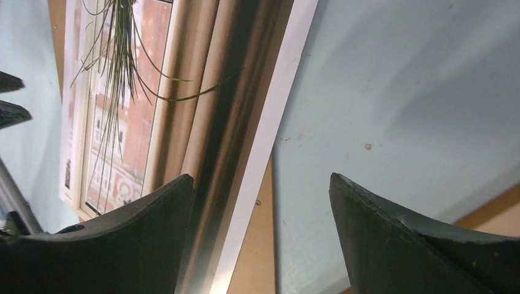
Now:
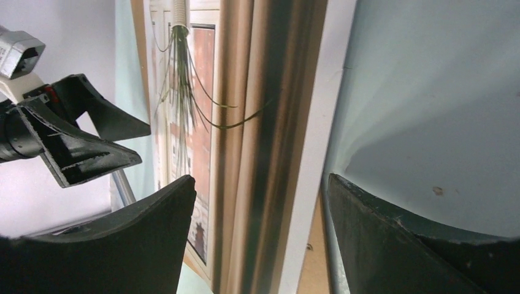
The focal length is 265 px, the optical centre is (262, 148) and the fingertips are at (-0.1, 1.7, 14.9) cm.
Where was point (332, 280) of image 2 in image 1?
[276, 228]
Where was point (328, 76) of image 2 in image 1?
[288, 61]
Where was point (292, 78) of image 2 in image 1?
[254, 59]
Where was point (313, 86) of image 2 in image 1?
[274, 68]
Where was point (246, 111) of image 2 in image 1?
[203, 85]
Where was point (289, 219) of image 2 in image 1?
[239, 181]
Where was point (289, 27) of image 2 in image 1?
[256, 16]
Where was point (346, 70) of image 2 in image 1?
[305, 57]
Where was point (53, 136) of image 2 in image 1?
out of view
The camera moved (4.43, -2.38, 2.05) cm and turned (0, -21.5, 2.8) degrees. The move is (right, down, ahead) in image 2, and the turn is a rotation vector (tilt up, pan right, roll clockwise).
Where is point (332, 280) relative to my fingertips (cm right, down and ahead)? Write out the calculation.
Same point in image 1: (276, 228)
Lens distortion: small
With the camera's turn undone = (276, 228) rotated by (0, 21.5, -2.8) degrees = (387, 233)
Disparity in x = 387 - 332 = 55 px
Pixels from centre = 387 - 262 = 125 px
Depth = (focal length × move right - pixels from centre × move ahead) / disparity = (265 × 4.43 - 125 × 2.05) / 55 = (1173.95 - 256.25) / 55 = 917.7 / 55 = 16.7 cm
Right of the camera ≈ 4.5 cm
Down from the camera ≈ 8.5 cm
Offset = (right, down, depth) - fingertips = (4.5, 8.5, 16.7) - (-0.1, 1.7, 14.9) = (4.6, 6.8, 1.8) cm
Would the fingertips close on that exact spot? no
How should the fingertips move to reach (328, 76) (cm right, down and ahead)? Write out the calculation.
Same point in image 1: (288, 61)
Lens distortion: small
With the camera's turn undone = (288, 61) rotated by (0, 21.5, -2.8) degrees = (392, 47)
Disparity in x = 392 - 328 = 64 px
Pixels from centre = 392 - 262 = 130 px
Depth = (focal length × move right - pixels from centre × move ahead) / disparity = (265 × 4.43 - 130 × 2.05) / 64 = (1173.95 - 266.5) / 64 = 907.45 / 64 = 14.2 cm
Right of the camera = (x - centre x) × depth / focal length = (328 - 262) × 14.2 / 265 = 3.5 cm
Down from the camera = (y - centre y) × depth / focal length = (76 - 148) × 14.2 / 265 = -3.9 cm
Offset = (right, down, depth) - fingertips = (3.5, -3.9, 14.2) - (-0.1, 1.7, 14.9) = (3.6, -5.6, -0.7) cm
Would the fingertips close on that exact spot? no
